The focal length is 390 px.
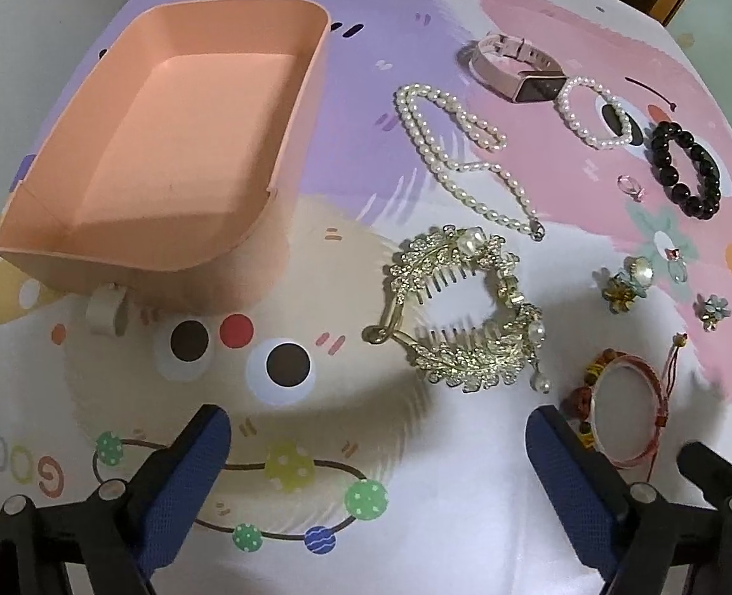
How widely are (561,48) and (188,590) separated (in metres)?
0.443

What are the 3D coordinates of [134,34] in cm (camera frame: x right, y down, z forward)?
(-14.3, -16.3, 16.9)

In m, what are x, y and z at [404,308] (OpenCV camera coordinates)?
(0.017, 0.005, 0.170)

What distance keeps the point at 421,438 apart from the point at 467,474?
26 millimetres

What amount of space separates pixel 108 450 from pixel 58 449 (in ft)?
0.106

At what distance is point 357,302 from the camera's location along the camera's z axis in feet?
0.554

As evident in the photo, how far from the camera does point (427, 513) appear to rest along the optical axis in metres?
0.143

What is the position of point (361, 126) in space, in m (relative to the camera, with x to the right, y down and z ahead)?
(-0.003, -0.094, 0.201)

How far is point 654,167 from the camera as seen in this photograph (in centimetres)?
22.1

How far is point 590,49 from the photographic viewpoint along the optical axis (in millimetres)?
265

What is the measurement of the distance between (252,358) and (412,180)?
11.6 cm

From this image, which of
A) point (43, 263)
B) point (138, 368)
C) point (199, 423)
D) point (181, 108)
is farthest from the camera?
point (181, 108)

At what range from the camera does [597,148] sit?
0.709 feet

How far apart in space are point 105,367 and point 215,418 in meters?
0.094

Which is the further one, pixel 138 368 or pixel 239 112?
pixel 239 112

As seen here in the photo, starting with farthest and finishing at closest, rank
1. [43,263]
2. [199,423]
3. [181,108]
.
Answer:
[181,108] > [43,263] > [199,423]

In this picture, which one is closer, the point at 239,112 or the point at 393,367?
the point at 393,367

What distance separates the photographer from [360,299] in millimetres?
169

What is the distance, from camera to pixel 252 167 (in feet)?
0.604

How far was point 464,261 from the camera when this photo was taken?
17.8 cm

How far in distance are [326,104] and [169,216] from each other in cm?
10.7

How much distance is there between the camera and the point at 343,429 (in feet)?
0.497

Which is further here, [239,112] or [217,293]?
[239,112]
